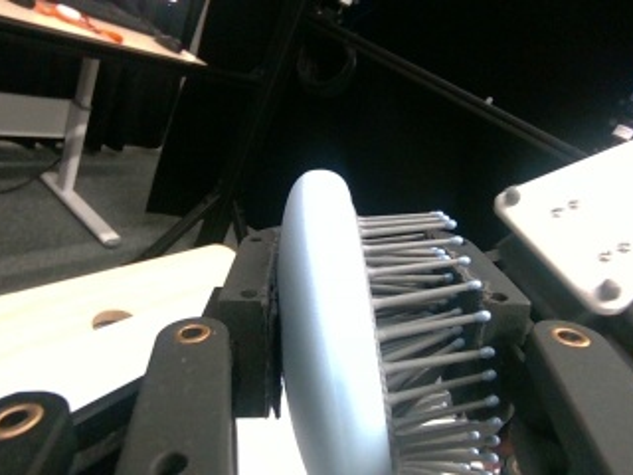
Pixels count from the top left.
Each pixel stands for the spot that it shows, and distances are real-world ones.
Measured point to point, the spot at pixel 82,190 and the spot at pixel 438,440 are 2.0 m apart.
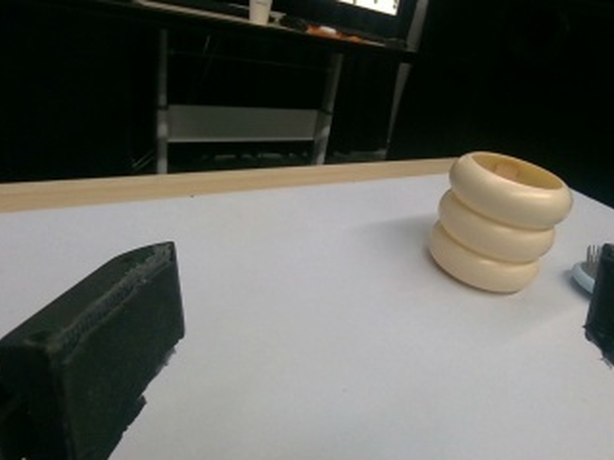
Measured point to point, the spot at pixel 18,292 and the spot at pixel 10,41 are 1.2 m apart.
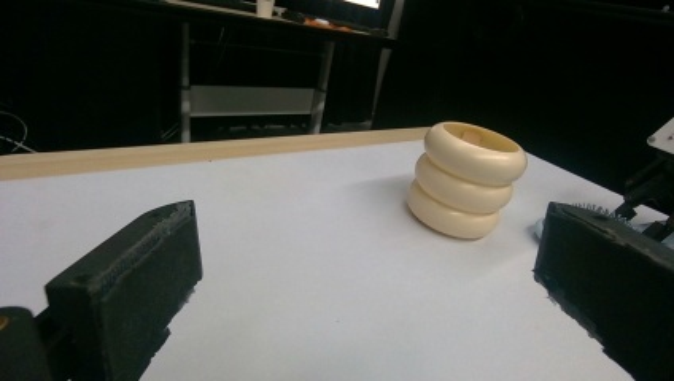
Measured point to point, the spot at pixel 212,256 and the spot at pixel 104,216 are 0.1 m apart.
